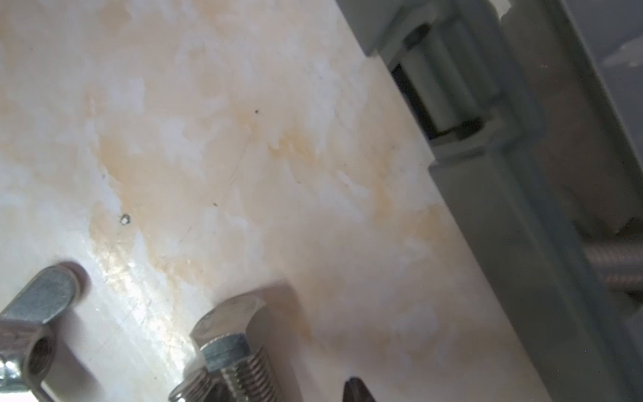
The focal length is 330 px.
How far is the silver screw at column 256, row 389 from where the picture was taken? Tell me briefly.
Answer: Its depth is about 99 millimeters.
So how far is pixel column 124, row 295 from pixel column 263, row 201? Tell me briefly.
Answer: Looks like 59 millimeters.
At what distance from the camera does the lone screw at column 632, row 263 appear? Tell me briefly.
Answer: Roughly 107 millimeters from the viewpoint.
